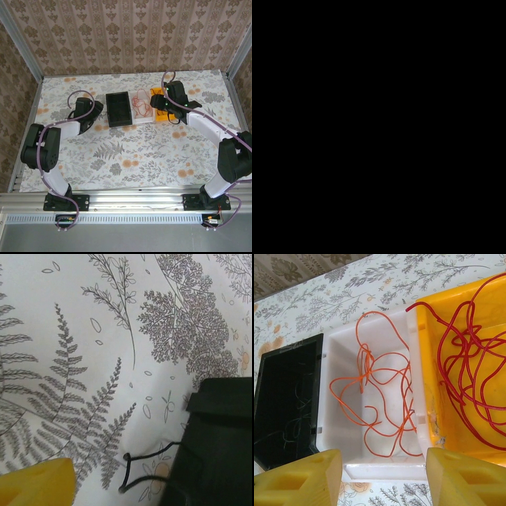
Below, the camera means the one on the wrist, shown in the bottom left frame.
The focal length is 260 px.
extra camera distance the point at 199,456 compared to the tabletop at pixel 44,311: 1.2 inches
lens-to-black bin at pixel 245,439 distance: 5.4 inches
measured depth of the point at 17,435: 4.7 inches
the tabletop at pixel 44,311 to the black bin at pixel 245,439 straight line: 4.8 inches
farther-by the point at 214,322 vs the point at 82,455: 2.6 inches
the point at 89,286 depth estimate: 5.5 inches
the point at 95,362 camera range: 5.6 inches
